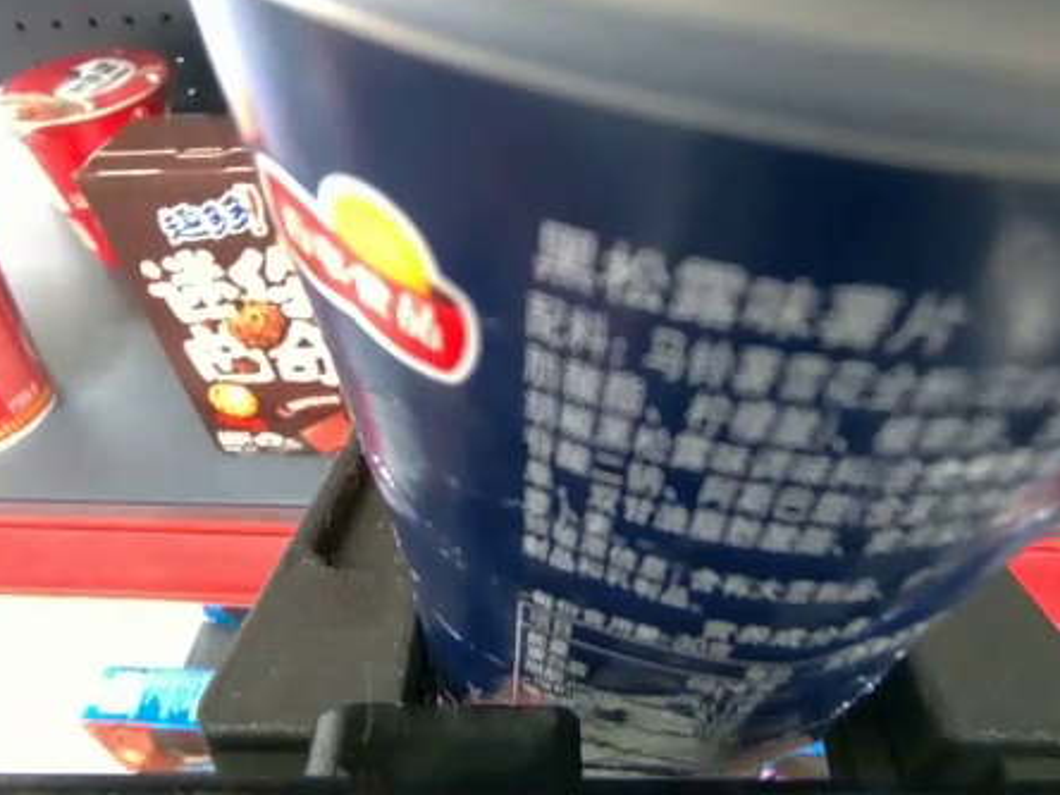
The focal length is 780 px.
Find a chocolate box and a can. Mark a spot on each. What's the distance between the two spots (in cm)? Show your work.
Chocolate box: at (168, 182), depth ≈ 26.2 cm
Can: at (798, 225), depth ≈ 3.5 cm
Offset in the image plane ≈ 14.8 cm
Depth offset = 26.2 − 3.5 = 22.7 cm
Total distance = √(offset in the image plane² + depth offset²) = √(14.8² + 22.7²) = 27.1 cm
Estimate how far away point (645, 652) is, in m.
0.065
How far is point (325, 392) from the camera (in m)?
0.330
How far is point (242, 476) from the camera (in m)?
0.358
